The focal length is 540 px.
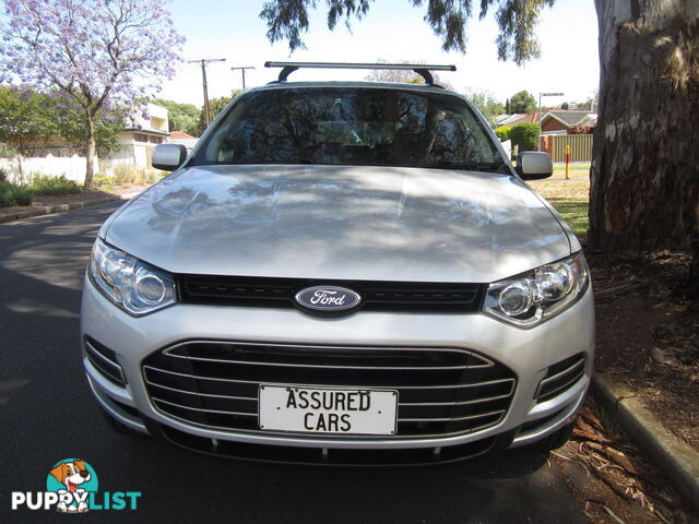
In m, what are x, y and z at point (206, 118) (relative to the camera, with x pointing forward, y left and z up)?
(36.25, 9.59, 9.66)

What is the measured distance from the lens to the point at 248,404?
5.61 ft

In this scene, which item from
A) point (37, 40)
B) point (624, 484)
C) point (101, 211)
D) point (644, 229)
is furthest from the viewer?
point (37, 40)

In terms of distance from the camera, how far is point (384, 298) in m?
1.71

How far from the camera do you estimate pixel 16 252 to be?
7367 millimetres

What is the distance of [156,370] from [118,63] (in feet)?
68.8

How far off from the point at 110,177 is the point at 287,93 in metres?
26.8

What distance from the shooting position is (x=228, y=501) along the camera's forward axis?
6.72ft

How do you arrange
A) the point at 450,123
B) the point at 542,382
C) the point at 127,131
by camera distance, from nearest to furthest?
the point at 542,382 → the point at 450,123 → the point at 127,131

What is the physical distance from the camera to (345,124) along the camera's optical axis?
315 cm

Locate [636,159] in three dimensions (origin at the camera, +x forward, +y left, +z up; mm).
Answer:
(4227, -2249, 801)

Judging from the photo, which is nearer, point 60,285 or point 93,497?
point 93,497

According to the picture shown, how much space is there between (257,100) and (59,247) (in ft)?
19.2

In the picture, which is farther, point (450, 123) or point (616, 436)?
point (450, 123)

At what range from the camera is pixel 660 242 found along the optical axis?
4.19 metres

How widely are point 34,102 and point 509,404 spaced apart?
33400 mm

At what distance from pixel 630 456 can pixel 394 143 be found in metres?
1.95

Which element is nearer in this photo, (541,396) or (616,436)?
(541,396)

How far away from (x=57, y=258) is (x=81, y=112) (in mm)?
24478

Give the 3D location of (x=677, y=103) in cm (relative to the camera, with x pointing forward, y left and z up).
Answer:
(400, -244, 118)

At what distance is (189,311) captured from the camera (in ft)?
5.56

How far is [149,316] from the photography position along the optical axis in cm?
173

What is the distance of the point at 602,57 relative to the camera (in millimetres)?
4543
